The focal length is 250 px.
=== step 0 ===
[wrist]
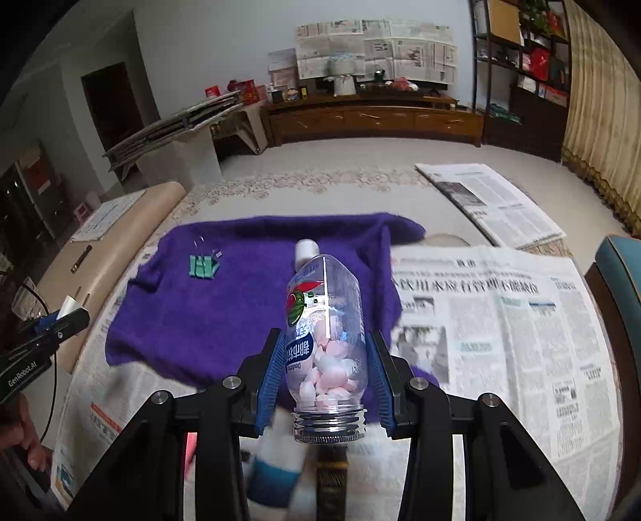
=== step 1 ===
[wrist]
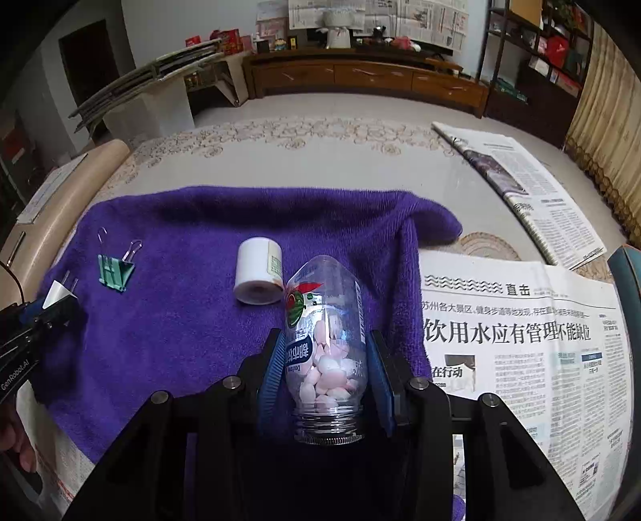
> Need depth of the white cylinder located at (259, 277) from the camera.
13.0 centimeters
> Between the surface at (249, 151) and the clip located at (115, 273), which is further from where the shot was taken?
The surface at (249, 151)
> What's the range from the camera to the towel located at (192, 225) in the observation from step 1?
18.3 centimeters
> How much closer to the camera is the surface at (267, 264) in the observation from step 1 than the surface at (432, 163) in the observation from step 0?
124.1 centimeters
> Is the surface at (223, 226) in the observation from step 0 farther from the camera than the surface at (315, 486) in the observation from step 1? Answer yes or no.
Yes
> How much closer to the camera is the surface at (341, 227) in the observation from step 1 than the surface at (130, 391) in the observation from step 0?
3.6 centimeters
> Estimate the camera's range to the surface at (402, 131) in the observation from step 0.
168.5 centimeters
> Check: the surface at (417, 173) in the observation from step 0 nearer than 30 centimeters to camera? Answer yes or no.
No
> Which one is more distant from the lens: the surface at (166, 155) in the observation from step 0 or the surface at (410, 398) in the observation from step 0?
The surface at (166, 155) in the observation from step 0
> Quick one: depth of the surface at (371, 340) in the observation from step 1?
10.2 centimeters
